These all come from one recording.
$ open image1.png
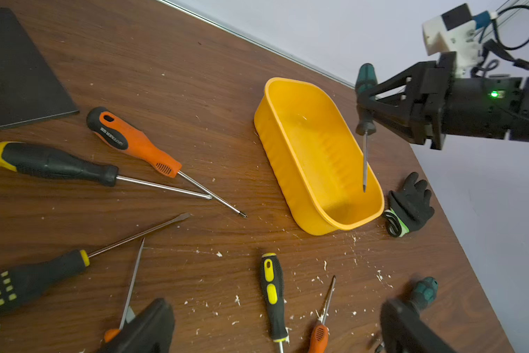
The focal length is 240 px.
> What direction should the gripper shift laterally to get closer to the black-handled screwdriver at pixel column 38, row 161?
left
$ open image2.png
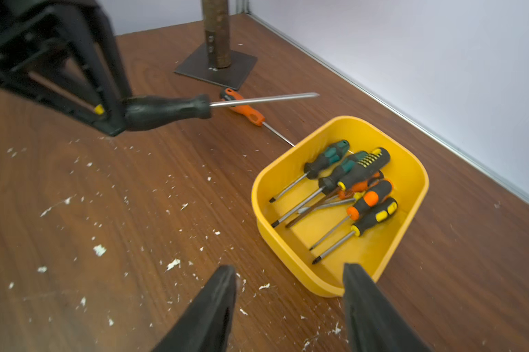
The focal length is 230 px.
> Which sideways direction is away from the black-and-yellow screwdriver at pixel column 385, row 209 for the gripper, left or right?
left
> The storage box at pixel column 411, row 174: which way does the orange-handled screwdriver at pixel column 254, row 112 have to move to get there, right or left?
right
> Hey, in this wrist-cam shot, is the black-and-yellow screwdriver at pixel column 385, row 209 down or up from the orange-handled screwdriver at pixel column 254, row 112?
down
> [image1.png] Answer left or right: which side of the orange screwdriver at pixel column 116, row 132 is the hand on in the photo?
right
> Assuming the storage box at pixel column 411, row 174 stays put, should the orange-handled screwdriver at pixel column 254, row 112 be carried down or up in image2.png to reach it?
down
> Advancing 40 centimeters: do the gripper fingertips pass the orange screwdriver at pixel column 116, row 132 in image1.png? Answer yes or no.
Yes.
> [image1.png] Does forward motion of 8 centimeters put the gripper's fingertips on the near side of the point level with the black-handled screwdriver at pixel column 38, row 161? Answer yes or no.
Yes.
